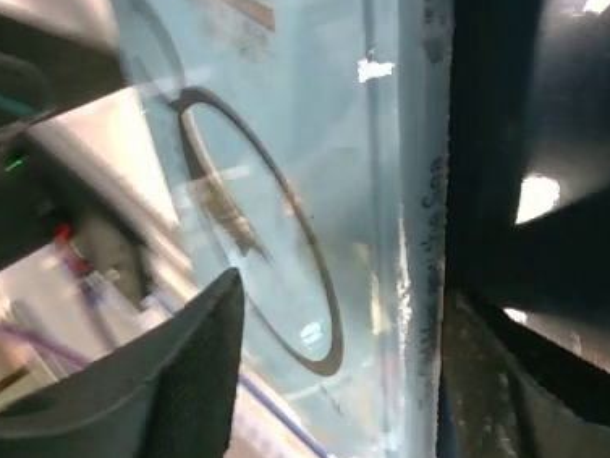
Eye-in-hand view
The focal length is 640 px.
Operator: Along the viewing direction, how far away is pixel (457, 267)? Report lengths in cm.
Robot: 13.6cm
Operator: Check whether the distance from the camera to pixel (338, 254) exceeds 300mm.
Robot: no
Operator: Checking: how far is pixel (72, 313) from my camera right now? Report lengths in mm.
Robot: 557mm
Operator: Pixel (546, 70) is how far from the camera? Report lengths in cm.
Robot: 9.5cm
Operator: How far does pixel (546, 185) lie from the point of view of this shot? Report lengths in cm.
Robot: 10.7cm
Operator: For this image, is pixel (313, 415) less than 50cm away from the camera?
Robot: yes
